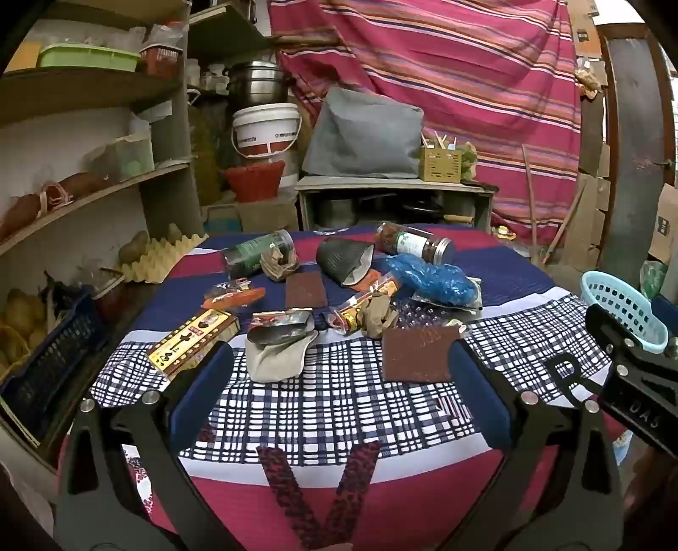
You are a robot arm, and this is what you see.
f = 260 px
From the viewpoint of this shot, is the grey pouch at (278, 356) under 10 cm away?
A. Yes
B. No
B
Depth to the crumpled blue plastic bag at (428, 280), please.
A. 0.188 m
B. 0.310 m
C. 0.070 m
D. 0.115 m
B
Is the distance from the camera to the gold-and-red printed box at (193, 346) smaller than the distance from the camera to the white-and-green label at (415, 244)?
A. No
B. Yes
B
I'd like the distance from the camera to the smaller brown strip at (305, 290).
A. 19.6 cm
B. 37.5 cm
B
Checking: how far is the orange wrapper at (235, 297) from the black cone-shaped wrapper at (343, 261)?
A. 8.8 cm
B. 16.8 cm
B
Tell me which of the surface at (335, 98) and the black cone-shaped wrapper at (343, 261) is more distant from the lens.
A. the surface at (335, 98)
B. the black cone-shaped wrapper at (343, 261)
A
